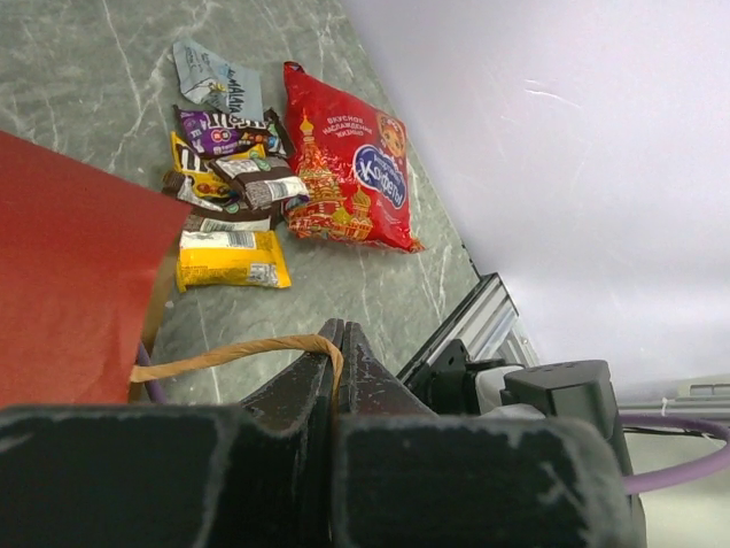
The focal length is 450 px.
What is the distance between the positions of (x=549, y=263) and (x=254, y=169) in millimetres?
529

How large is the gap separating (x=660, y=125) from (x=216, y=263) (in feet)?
1.89

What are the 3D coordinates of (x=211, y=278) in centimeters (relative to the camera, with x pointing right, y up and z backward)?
(-14.5, -0.4, -42.4)

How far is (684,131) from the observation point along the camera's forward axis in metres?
0.57

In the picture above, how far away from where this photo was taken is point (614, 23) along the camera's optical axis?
1.834ft

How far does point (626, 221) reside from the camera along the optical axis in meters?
0.66

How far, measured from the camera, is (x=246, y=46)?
55.0 centimetres

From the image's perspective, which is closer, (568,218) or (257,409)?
(257,409)

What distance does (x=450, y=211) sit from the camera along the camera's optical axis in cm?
78.7

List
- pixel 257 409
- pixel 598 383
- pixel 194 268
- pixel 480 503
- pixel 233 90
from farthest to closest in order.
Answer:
pixel 233 90
pixel 194 268
pixel 598 383
pixel 257 409
pixel 480 503

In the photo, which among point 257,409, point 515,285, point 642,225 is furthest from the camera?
point 515,285

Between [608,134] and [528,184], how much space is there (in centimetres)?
13.3

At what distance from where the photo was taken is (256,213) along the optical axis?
18.04 inches

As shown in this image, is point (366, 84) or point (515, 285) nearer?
point (366, 84)

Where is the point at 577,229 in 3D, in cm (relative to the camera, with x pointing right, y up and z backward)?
(33.3, 7.0, -70.1)

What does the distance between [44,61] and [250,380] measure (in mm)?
341

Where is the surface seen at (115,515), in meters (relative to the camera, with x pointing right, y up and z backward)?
(-0.017, -0.017, -0.030)

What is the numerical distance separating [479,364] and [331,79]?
443 mm

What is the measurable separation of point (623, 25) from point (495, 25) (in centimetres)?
16.5

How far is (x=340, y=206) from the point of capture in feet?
1.69

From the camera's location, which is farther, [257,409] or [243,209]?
[243,209]

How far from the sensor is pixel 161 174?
43.6cm

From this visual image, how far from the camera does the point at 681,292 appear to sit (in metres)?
0.65
